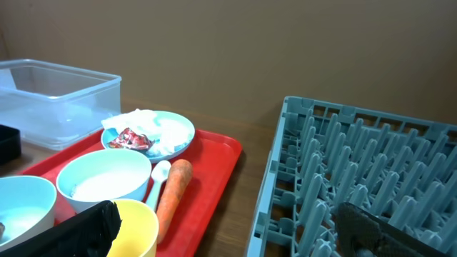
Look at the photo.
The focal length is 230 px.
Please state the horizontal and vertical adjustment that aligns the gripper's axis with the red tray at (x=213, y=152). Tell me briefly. Move 2.9cm left and 17.5cm down.
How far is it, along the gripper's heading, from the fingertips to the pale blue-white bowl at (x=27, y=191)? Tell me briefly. 16.1cm from the fingertips.
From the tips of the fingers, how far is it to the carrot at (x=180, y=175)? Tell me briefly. 26.7cm in a straight line.
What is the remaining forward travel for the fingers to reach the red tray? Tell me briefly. Approx. 34.7cm.
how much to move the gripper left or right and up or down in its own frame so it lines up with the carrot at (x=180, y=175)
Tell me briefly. It's 7.1cm left and 13.9cm down in the gripper's frame.
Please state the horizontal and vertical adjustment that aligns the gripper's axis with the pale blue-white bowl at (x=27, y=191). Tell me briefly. Move 25.7cm left and 12.6cm down.
